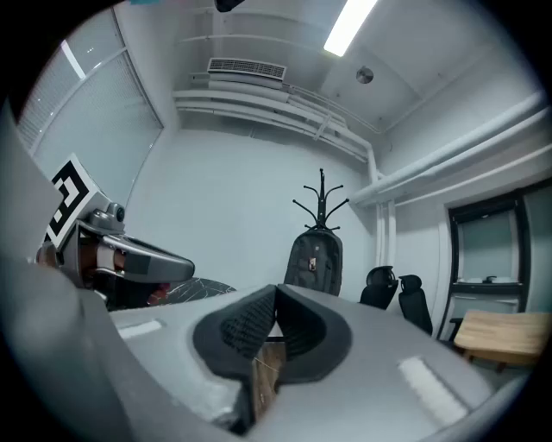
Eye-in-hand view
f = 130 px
the spot at (x=366, y=275) depth value: 166 cm
the spot at (x=238, y=193) depth value: 146 cm
the backpack located at (x=313, y=262) depth value: 69 cm
the spot at (x=216, y=122) depth value: 157 cm
the spot at (x=281, y=180) depth value: 161 cm
